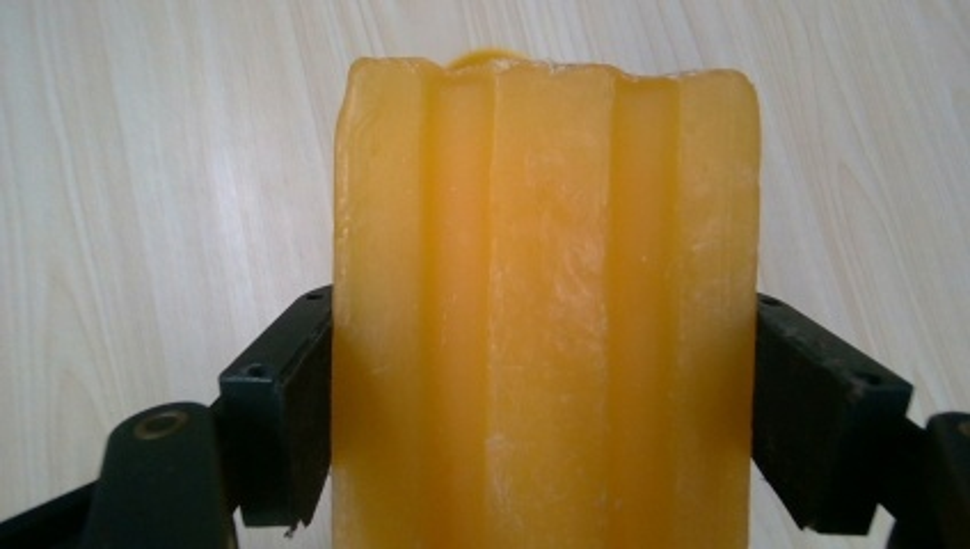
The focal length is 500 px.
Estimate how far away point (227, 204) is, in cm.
21.8
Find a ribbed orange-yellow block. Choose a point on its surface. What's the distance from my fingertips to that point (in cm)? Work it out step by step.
Where the fingertips would meet: at (523, 303), depth ≈ 11.2 cm
Ribbed orange-yellow block: at (543, 284), depth ≈ 7.6 cm
Ahead = object depth - fingertip depth = 7.6 - 11.2 = -3.6 cm
Right of the fingertips ≈ 0.0 cm
Down from the fingertips ≈ -0.5 cm
Distance = √(ahead² + right² + down²) = √((-3.6)² + 0.0² + (-0.5)²) = 3.6 cm
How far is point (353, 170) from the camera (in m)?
0.077
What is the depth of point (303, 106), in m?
0.224
